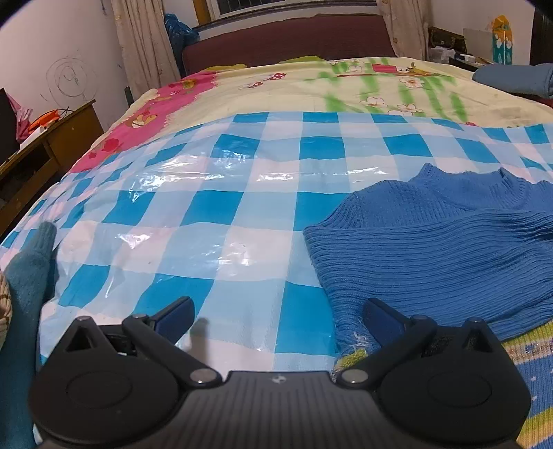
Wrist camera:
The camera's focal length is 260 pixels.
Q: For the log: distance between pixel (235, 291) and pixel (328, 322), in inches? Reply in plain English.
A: approx 2.6in
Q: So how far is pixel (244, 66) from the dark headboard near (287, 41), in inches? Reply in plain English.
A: Estimated: 14.6in.
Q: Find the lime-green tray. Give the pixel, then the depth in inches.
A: I can't spot any lime-green tray.
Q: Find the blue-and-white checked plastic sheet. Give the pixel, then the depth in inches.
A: (214, 220), 9.2in
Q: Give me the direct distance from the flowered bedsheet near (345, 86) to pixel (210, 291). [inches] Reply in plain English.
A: Just about 18.4in.
